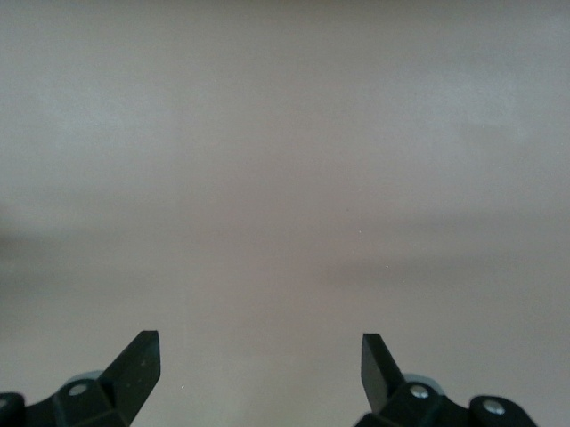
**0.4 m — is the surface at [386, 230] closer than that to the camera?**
No

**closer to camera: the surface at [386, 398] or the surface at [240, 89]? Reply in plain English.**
It looks like the surface at [386, 398] is nearer.

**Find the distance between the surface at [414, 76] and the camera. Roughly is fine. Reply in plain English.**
It's roughly 0.54 m from the lens.

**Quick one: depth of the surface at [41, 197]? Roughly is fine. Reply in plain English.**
0.55 m, roughly.

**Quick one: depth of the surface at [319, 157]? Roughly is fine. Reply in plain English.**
Its depth is about 0.56 m.

